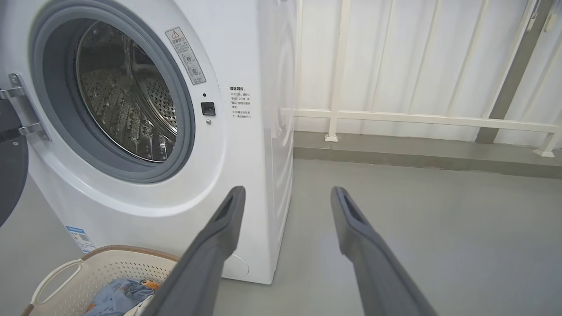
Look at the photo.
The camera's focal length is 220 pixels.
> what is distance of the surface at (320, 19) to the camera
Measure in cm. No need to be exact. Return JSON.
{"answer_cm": 99}
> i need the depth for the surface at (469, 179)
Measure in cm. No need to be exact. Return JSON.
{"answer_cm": 98}
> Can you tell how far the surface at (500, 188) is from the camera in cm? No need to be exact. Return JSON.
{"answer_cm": 91}
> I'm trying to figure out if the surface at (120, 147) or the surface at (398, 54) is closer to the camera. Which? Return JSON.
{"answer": "surface at (120, 147)"}
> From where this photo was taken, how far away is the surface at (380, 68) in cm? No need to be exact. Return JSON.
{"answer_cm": 104}
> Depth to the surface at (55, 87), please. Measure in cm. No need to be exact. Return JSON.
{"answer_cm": 40}
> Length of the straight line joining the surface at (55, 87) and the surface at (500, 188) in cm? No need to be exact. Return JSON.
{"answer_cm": 152}
